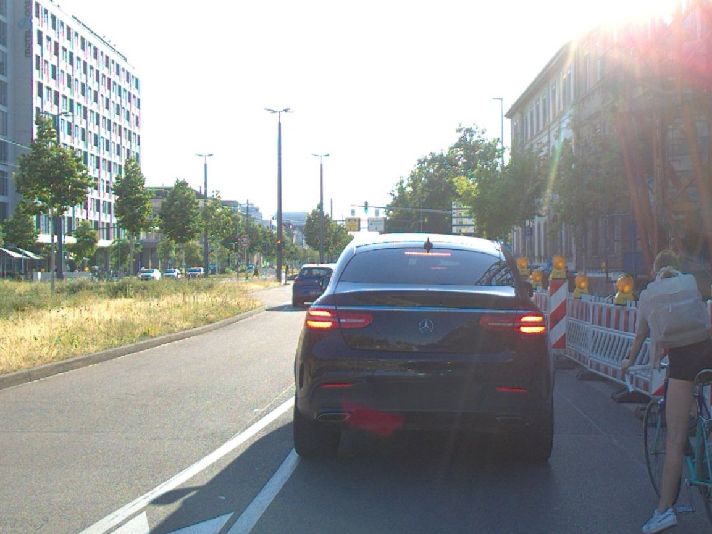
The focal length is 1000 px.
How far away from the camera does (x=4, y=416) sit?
32.6ft

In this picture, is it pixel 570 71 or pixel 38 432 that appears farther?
pixel 570 71

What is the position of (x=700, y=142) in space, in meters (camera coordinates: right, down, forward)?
(5.13, -1.77, 14.45)

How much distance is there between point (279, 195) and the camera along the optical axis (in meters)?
74.2

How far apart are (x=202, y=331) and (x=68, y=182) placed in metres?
12.4

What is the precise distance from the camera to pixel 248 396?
11445 mm

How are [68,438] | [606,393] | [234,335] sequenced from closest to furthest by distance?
[68,438], [606,393], [234,335]

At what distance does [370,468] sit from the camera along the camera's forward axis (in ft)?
22.6

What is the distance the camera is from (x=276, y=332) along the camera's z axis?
21982 millimetres

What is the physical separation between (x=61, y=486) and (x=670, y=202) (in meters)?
11.3

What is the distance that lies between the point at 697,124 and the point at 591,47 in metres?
34.2

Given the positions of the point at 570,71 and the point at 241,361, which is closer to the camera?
the point at 241,361

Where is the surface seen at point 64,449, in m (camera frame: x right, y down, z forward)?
(-2.32, 1.39, 8.25)

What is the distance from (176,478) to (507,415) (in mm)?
2362

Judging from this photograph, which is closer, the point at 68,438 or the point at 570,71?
the point at 68,438

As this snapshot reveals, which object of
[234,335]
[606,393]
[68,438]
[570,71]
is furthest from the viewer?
[570,71]

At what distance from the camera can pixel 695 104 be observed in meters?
14.3

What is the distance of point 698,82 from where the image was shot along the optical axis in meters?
14.4

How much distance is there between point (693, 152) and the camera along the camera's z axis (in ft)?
47.4

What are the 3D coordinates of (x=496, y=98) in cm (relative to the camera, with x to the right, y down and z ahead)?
(771, -888, 5454)

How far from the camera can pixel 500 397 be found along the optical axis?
692 cm

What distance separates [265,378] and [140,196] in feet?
96.2

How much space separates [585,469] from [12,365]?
7908 millimetres
